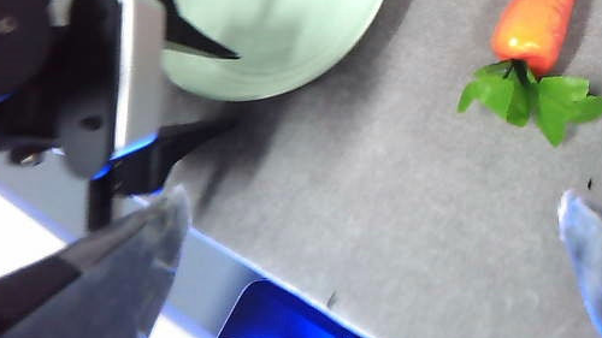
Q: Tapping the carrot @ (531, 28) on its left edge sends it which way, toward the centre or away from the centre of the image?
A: away from the centre
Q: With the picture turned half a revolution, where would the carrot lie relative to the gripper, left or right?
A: left
